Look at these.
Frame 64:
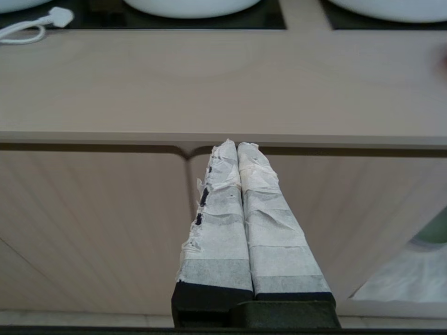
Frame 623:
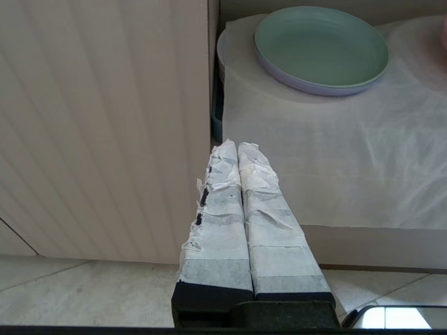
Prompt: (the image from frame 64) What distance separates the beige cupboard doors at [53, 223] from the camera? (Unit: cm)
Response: Somewhere near 53.7 cm.

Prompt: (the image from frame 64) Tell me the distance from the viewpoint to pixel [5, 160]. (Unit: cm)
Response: 40.6 cm or so.

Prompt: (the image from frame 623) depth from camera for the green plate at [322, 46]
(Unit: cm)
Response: Roughly 47.5 cm.

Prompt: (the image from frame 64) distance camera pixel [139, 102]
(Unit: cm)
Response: It's about 40.8 cm away.

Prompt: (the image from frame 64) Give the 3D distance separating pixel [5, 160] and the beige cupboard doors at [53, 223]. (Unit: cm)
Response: It's about 17.2 cm.

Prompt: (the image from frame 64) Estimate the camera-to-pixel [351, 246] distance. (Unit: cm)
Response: About 58.1 cm from the camera.

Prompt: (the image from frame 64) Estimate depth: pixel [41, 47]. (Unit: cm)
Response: Looks like 49.8 cm.

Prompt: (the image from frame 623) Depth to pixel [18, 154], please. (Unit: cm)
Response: Maybe 40.2 cm.

